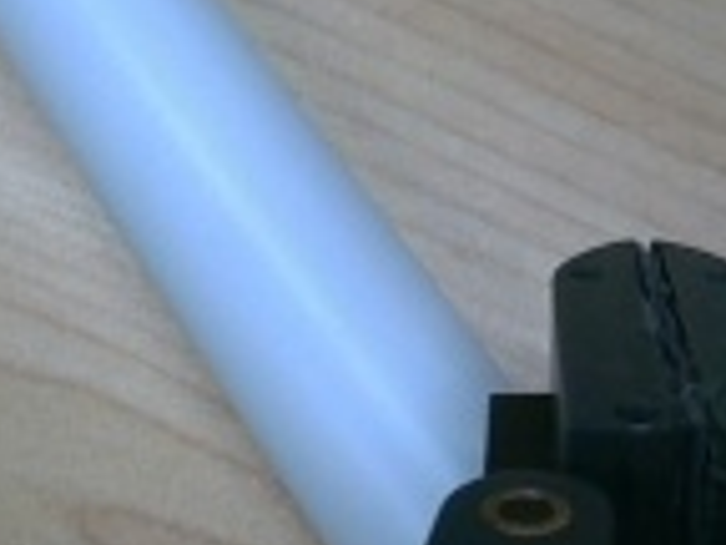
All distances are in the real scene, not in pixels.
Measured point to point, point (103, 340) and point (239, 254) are 23 millimetres apart.
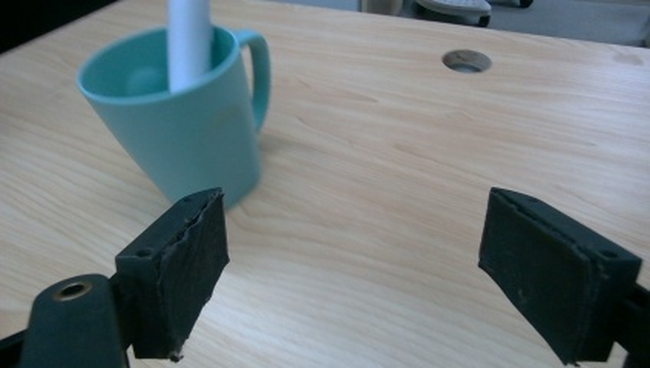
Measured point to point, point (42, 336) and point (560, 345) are 96 millimetres apart.
